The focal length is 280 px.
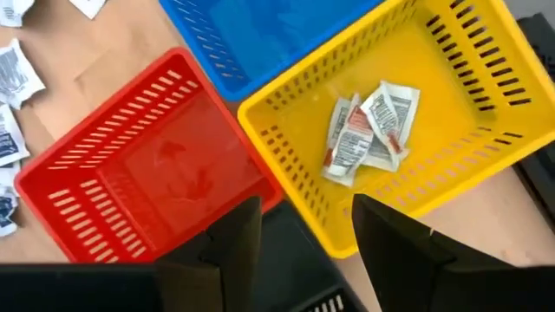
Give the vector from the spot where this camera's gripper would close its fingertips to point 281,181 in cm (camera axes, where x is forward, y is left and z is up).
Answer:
(5.9, 0.9, 0.4)

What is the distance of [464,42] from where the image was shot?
17.4cm

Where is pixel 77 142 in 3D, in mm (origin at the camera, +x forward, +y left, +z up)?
(187, 135, 10)

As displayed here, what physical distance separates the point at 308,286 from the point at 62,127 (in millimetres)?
249

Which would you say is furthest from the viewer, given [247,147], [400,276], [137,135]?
[137,135]

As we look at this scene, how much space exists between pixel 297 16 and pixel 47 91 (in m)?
0.219

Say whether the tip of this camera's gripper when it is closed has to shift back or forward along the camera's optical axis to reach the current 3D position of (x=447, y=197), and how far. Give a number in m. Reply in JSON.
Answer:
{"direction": "forward", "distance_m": 0.049}

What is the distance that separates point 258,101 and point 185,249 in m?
0.115

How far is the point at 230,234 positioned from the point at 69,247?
0.184 metres

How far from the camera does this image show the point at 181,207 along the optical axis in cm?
23.6

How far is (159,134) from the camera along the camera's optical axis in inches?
9.06

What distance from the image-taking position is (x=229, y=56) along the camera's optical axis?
8.09 inches

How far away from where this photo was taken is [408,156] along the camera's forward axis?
0.209 meters

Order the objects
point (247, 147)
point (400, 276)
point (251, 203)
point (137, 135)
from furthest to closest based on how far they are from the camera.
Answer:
point (137, 135) → point (247, 147) → point (251, 203) → point (400, 276)

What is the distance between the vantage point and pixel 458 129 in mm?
203

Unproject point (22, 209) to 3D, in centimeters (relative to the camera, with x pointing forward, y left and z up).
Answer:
(25.4, 23.5, -4.8)

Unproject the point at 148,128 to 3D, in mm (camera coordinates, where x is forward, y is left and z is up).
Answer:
(228, 106, 23)

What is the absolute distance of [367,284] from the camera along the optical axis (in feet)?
0.750

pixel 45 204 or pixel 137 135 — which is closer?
pixel 45 204

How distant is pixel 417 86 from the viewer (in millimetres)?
203

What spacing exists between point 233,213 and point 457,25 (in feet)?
0.592

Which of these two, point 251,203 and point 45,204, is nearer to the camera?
point 251,203

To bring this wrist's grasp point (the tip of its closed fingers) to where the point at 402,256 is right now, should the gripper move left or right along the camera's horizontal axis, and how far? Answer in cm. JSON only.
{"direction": "right", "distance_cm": 2.1}

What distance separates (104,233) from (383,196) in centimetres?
21.3

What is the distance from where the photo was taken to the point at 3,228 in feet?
0.834

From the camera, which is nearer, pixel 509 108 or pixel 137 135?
pixel 509 108

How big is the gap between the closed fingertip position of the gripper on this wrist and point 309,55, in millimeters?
92
